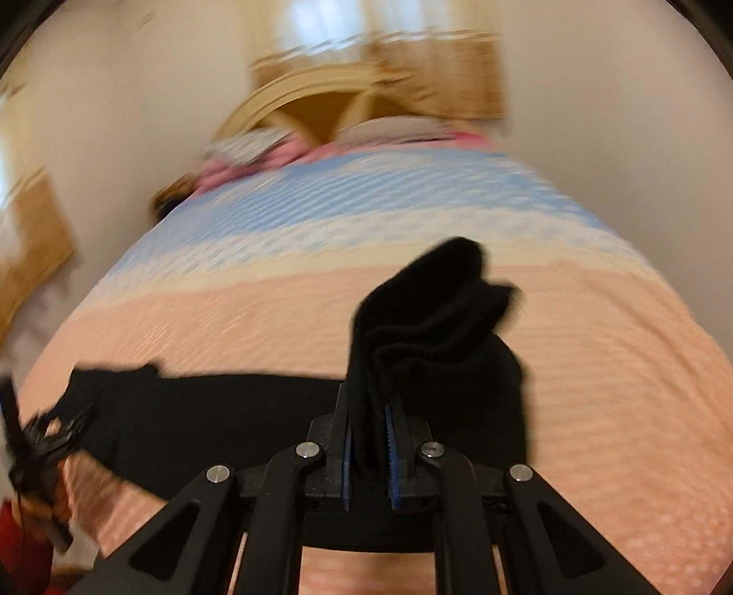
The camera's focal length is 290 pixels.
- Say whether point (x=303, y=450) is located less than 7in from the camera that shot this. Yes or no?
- Yes.
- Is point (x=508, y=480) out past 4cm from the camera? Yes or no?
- Yes.
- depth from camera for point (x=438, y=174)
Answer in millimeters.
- Estimated at 799mm.
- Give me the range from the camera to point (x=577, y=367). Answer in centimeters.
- That's 22.8cm.
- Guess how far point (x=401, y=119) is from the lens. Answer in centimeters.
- It's roughly 137.7cm from the lens.
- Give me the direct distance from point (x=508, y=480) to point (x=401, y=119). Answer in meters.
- Approximately 1.675m.
